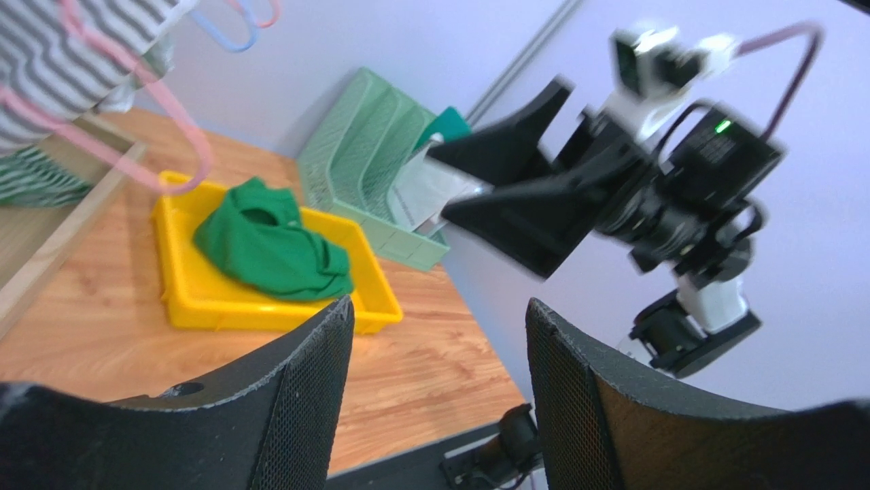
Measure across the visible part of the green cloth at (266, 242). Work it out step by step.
True size ~ 21.5 cm
Edge pixels: (223, 199), (322, 298)
Apparent size = sqrt((322 - 223)**2 + (298 - 199)**2) = 140 px
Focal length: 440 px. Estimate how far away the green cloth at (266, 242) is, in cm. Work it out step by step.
Depth = focal length * true size / apparent size = 440 * 21.5 / 140 = 67.6 cm
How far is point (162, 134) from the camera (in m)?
0.78
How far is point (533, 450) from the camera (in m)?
0.64
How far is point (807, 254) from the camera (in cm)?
75.0
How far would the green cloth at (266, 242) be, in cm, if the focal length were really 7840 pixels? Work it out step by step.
Depth = focal length * true size / apparent size = 7840 * 21.5 / 140 = 1204.0 cm
